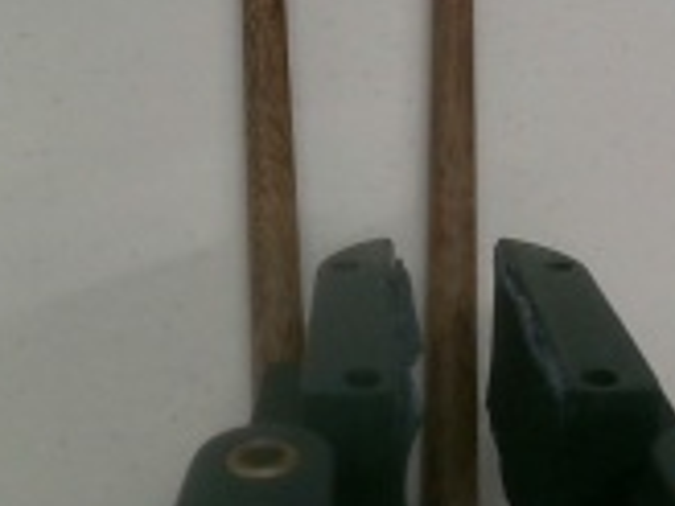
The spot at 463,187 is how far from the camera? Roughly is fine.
Its depth is about 0.12m.
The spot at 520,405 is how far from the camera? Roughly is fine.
Its depth is about 0.08m.
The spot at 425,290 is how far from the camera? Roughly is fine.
Its depth is about 0.10m.
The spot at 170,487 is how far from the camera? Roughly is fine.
Its depth is about 0.10m.
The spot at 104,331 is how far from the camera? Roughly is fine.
Its depth is about 0.11m.
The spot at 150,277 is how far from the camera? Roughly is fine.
Its depth is about 0.11m.
